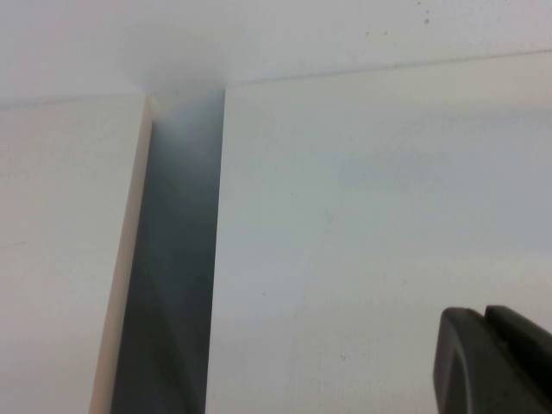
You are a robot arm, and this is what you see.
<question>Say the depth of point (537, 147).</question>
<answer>43.8 cm.</answer>
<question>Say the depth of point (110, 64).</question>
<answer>57.8 cm.</answer>
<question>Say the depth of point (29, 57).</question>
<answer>57.1 cm.</answer>
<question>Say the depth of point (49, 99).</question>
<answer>60.3 cm.</answer>
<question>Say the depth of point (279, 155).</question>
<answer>47.1 cm.</answer>
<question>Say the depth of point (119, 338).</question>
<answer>35.0 cm.</answer>
